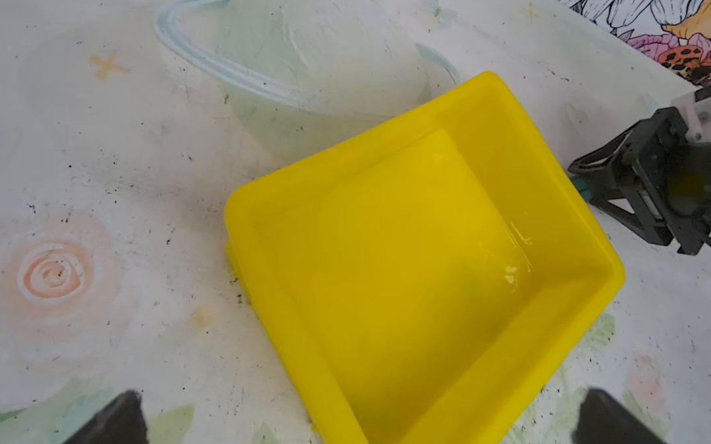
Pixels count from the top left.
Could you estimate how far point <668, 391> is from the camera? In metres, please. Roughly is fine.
Approximately 0.41 m.
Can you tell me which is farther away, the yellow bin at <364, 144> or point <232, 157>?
Point <232, 157> sits farther back.
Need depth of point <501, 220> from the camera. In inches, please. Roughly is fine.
That's 15 in.
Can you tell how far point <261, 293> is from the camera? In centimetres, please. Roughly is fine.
22 cm from the camera.
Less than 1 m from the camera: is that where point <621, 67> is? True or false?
True
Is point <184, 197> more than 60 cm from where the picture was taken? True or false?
False
